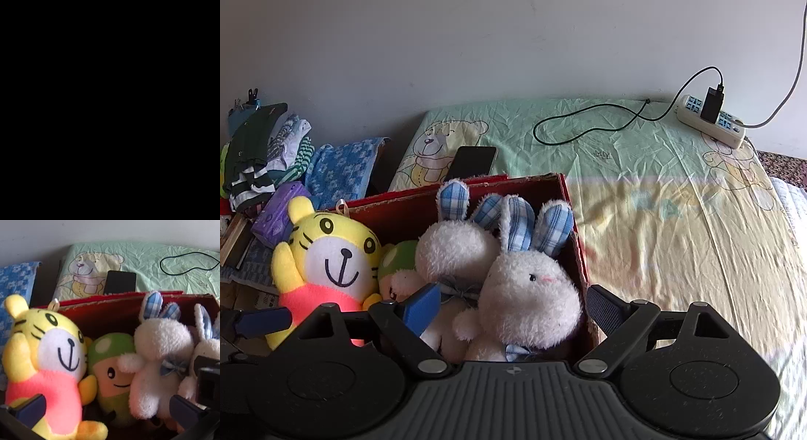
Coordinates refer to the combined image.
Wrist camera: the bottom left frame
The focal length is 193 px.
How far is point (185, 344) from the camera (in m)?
0.203
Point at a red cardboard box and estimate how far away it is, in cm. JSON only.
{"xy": [118, 306], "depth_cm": 25.7}
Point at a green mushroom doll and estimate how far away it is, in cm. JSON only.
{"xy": [113, 368], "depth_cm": 22.8}
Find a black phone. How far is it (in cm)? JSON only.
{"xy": [120, 281], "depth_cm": 43.2}
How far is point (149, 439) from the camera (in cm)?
23.4
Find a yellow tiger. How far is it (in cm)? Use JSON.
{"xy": [49, 363], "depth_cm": 18.6}
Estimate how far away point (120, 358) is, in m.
0.214
